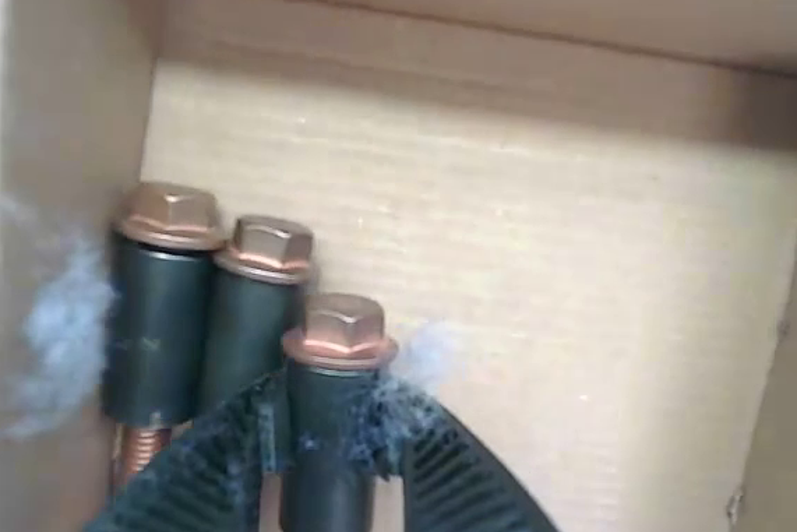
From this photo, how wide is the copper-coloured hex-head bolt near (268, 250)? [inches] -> 0.6 inches
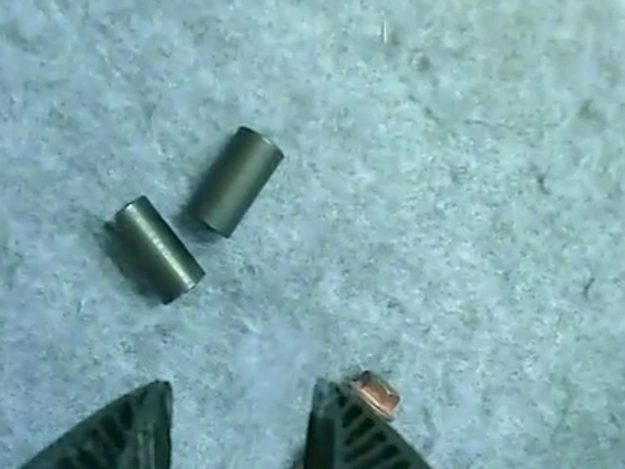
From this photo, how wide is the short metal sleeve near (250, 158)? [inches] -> 0.7 inches
